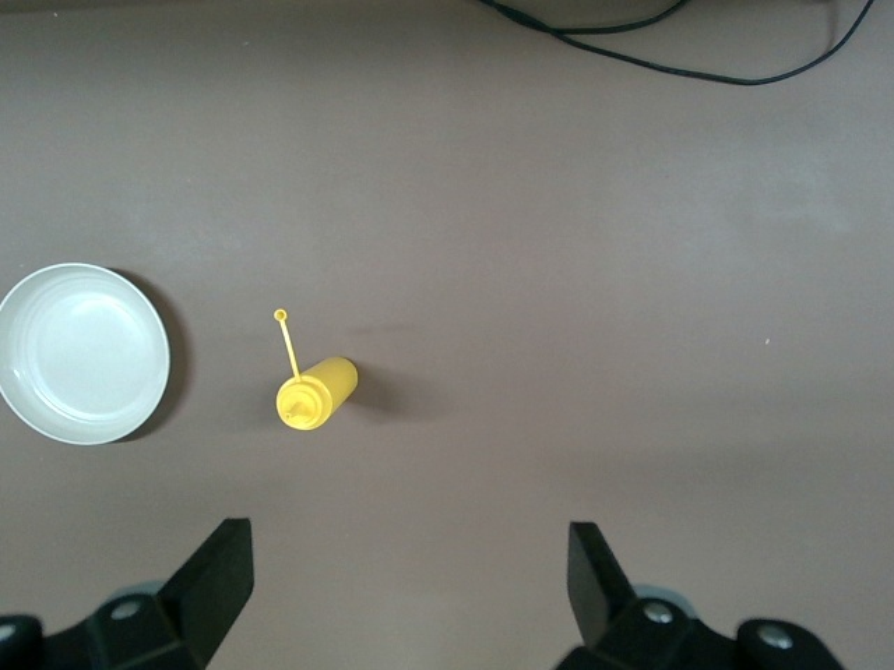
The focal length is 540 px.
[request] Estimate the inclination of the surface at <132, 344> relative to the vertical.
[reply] 89 degrees
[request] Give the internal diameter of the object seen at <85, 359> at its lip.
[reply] 18.6 centimeters
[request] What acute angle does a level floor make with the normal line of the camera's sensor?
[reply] 84 degrees
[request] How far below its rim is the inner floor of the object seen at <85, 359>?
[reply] 1.7 centimeters
